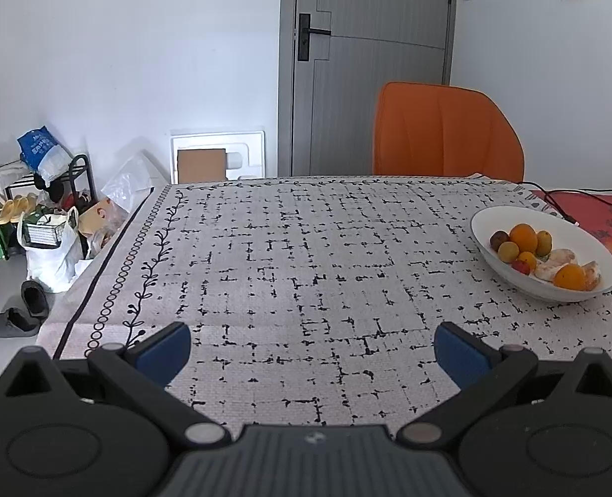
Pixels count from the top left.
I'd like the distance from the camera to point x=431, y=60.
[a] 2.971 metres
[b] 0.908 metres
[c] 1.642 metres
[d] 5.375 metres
c

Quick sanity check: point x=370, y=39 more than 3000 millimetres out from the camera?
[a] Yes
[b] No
b

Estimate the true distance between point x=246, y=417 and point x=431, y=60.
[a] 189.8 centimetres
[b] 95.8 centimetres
a

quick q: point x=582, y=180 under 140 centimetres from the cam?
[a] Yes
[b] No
a

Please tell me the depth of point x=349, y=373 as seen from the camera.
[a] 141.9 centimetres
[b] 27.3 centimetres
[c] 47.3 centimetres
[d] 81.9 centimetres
b

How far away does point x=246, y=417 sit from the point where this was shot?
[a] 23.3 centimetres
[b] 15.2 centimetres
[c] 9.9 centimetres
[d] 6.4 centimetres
a

